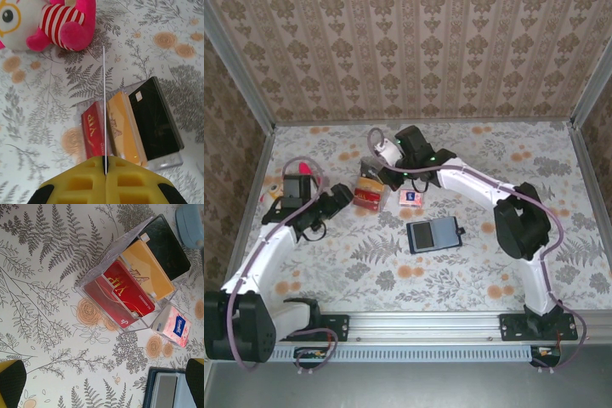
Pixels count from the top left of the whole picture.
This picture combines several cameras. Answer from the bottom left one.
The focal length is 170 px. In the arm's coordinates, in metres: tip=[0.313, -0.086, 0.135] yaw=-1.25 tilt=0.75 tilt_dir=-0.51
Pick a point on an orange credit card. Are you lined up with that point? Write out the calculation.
Orange credit card: pixel (147, 274)
Spot straight below the gripper: (46, 339)
Gap right in the picture ≈ 0.115 m
Gap up in the picture ≈ 0.078 m
Picture right, in the arm's axes = (cos(yaw), sin(yaw)) = (cos(-1.25), sin(-1.25)) = (0.315, -0.949)
Picture up, in the arm's axes = (-sin(yaw), cos(yaw)) = (0.949, 0.315)
Move = gap right × picture right + gap up × picture up = 0.115 × (0.315, -0.949) + 0.078 × (0.949, 0.315) = (0.110, -0.085) m
Goal = tip + move = (0.313, -0.086) + (0.110, -0.085) = (0.423, -0.171) m
Distance to move = √(0.110² + (-0.085)²) = 0.139 m
Lined up (within 0.02 m)? 0.139 ≥ 0.02, so no
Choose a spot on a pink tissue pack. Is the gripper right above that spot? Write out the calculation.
Pink tissue pack: pixel (173, 327)
Spot straight below the gripper: (46, 339)
Gap right in the picture ≈ 0.204 m
Gap up in the picture ≈ 0.001 m
Picture right, in the arm's axes = (cos(yaw), sin(yaw)) = (cos(-1.25), sin(-1.25)) = (0.315, -0.949)
Picture up, in the arm's axes = (-sin(yaw), cos(yaw)) = (0.949, 0.315)
Move = gap right × picture right + gap up × picture up = 0.204 × (0.315, -0.949) + 0.001 × (0.949, 0.315) = (0.065, -0.193) m
Goal = tip + move = (0.313, -0.086) + (0.065, -0.193) = (0.378, -0.279) m
Distance to move = √(0.065² + (-0.193)²) = 0.204 m
Lined up (within 0.02 m)? 0.204 ≥ 0.02, so no
